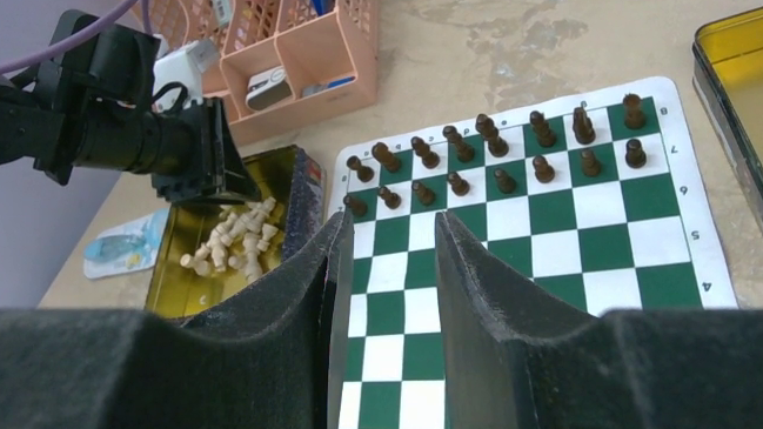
the board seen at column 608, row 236 left/right from fingers ... right 16.1 cm
